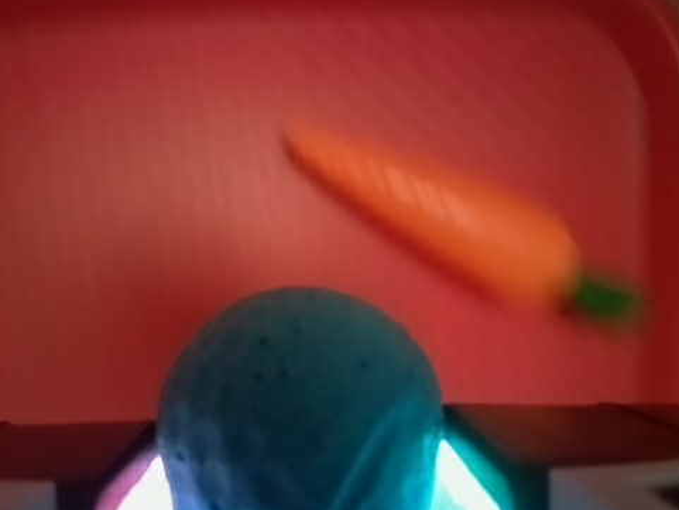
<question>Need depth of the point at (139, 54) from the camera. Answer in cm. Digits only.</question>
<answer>14.6</answer>
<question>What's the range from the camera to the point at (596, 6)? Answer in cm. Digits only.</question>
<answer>18.9</answer>
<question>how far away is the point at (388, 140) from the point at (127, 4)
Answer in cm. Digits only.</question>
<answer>9.8</answer>
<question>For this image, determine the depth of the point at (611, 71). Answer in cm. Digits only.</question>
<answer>20.1</answer>
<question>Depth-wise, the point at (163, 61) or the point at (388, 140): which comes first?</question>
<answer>point at (163, 61)</answer>
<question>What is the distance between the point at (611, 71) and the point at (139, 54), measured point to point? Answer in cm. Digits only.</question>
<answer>18.7</answer>
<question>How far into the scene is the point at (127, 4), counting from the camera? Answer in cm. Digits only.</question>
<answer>14.0</answer>
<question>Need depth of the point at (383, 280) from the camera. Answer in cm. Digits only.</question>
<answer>17.9</answer>
